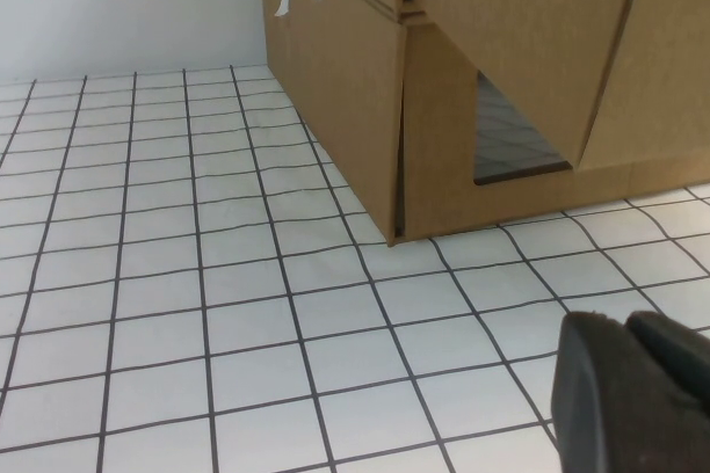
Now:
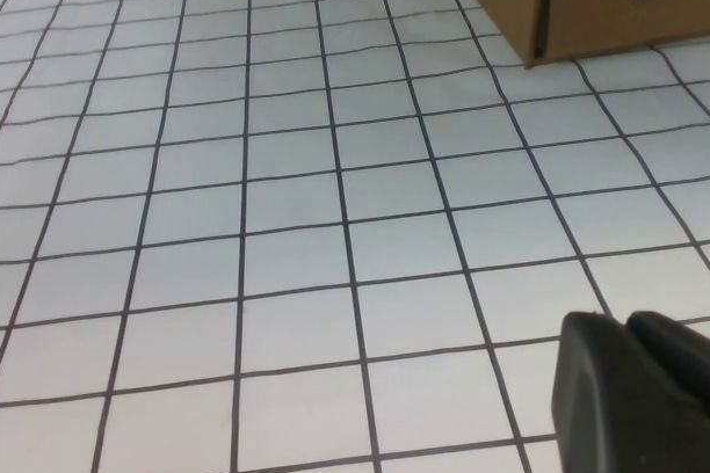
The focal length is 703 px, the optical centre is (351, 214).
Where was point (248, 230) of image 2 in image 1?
[109, 428]
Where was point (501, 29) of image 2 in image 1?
[366, 208]
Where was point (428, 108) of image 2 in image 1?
[298, 287]
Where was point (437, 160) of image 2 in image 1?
[306, 342]
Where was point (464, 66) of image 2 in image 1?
[332, 244]
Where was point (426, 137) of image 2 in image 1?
[295, 317]
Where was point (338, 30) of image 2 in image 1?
[213, 208]
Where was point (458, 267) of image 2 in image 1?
[324, 459]
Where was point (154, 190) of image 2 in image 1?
[11, 386]
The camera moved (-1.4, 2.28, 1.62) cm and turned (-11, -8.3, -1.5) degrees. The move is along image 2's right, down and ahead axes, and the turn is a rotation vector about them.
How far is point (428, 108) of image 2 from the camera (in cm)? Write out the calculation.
Match in image 1: (298, 287)
Lens distortion: small
Corrected for the turn = (298, 287) rotated by (11, 8.3, 1.5) degrees = (400, 151)
Shift in y = 151 - 108 = 43 px
Pixels from centre = 151 - 214 = -63 px
Depth = (focal length × move down - pixels from centre × move ahead) / shift = (703 × 2.28 - (-63) × 1.62) / 43 = (1602.84 - (-102.06)) / 43 = 1704.9 / 43 = 39.6 cm
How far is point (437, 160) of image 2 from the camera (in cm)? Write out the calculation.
Match in image 1: (306, 342)
Lens distortion: small
Corrected for the turn = (306, 342) rotated by (11, 8.3, 1.5) degrees = (407, 206)
Shift in y = 206 - 160 = 46 px
Pixels from centre = 206 - 214 = -8 px
Depth = (focal length × move down - pixels from centre × move ahead) / shift = (703 × 2.28 - (-8) × 1.62) / 46 = (1602.84 - (-12.96)) / 46 = 1615.8 / 46 = 35.1 cm
